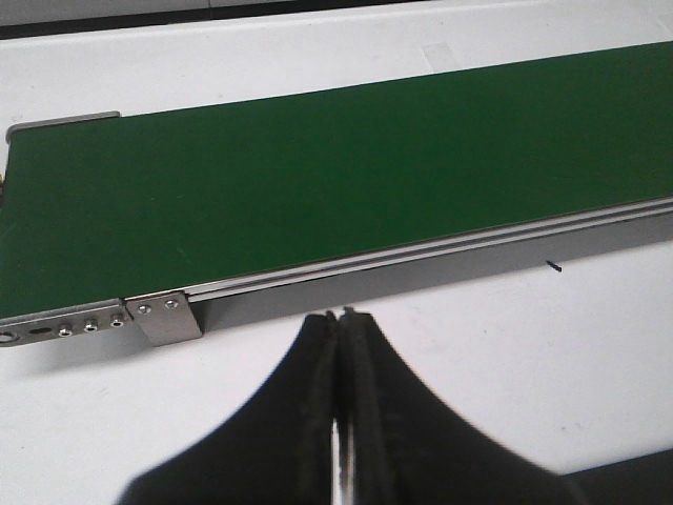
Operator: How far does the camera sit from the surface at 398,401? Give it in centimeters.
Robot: 7.9
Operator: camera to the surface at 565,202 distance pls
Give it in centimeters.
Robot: 35.0
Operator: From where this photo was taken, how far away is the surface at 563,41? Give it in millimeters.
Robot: 558
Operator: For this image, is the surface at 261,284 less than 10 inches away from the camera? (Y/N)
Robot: N.
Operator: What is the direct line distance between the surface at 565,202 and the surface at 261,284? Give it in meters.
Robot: 0.210
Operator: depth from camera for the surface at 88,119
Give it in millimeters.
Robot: 374
